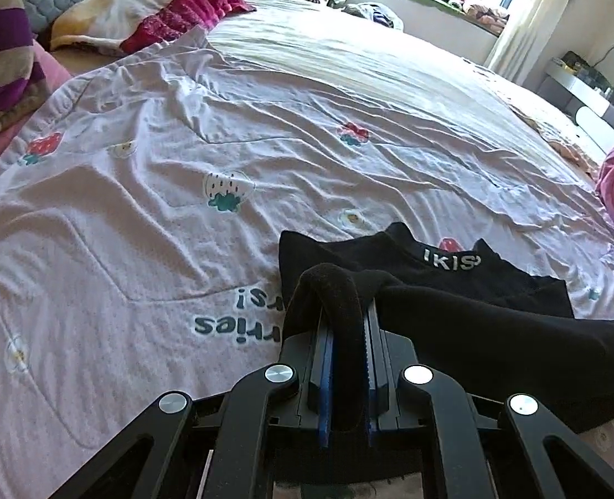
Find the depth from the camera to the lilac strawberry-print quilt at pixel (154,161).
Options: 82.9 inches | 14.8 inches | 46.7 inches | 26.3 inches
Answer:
14.8 inches
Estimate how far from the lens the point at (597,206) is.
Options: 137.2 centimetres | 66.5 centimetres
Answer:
66.5 centimetres
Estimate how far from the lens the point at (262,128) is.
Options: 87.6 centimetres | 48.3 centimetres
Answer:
48.3 centimetres
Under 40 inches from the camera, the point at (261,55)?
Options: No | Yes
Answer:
Yes
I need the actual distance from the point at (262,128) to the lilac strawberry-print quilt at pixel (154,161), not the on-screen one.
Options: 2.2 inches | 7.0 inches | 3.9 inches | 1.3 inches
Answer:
7.0 inches
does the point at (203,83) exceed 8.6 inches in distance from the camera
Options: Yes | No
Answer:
Yes
